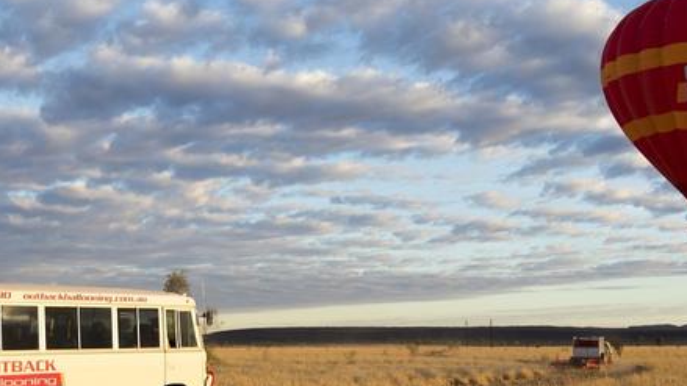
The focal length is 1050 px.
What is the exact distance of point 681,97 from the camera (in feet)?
80.5

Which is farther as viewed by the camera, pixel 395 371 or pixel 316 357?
pixel 316 357

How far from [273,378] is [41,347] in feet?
75.3

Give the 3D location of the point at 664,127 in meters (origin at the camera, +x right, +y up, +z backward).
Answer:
(7.50, 1.54, -25.04)

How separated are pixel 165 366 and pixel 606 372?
34.5 m

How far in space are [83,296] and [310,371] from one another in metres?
31.9

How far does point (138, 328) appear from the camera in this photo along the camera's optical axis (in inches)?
756

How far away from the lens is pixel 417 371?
166ft

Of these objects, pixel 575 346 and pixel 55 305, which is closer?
pixel 55 305

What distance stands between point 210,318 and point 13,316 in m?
6.16

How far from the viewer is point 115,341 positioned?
1856 centimetres

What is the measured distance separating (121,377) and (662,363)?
49264mm

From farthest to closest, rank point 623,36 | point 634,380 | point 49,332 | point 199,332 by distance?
point 634,380 > point 623,36 > point 199,332 > point 49,332

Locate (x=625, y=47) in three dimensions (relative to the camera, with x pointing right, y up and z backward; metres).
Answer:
(6.66, 3.45, -25.26)

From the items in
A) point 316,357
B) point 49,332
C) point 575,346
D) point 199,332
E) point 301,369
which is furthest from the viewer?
point 316,357

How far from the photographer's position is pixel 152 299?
19598mm

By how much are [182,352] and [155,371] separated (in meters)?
0.94

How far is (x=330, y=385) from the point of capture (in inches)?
1345

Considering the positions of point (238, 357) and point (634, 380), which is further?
point (238, 357)

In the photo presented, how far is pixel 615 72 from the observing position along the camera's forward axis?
84.0ft

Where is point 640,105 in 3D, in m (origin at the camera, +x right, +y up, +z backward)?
(7.05, 2.09, -25.36)

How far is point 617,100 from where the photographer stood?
26.0m

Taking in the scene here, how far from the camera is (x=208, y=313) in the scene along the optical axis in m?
22.1
